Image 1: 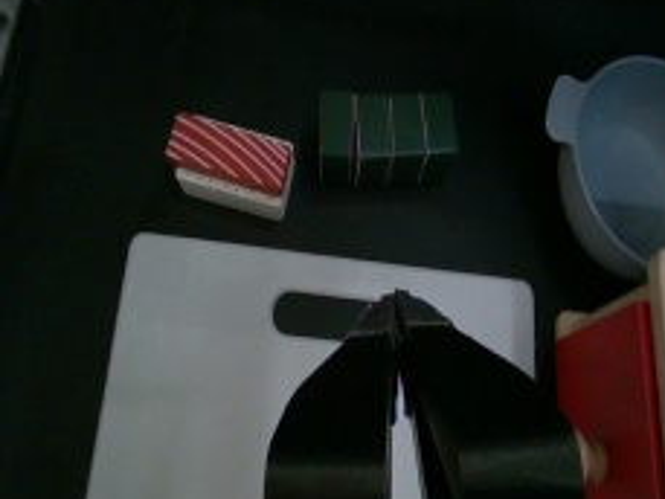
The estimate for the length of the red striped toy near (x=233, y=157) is 0.086 m.
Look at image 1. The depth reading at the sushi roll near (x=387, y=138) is 0.310 m.
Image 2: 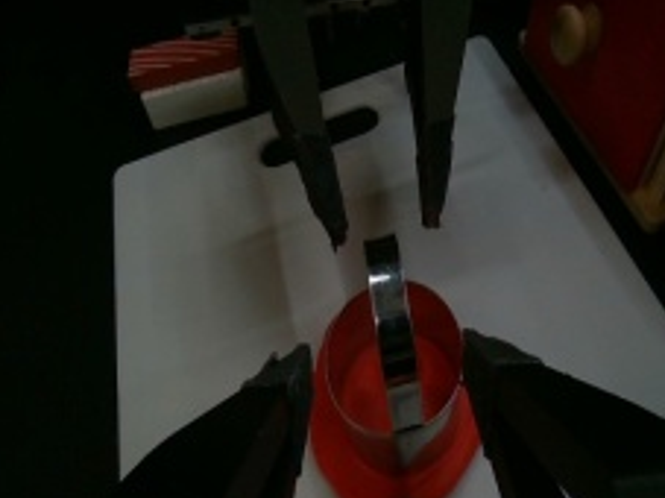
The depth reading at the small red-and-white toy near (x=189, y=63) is 0.296 m.
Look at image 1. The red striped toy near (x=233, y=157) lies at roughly 0.303 m from the camera.
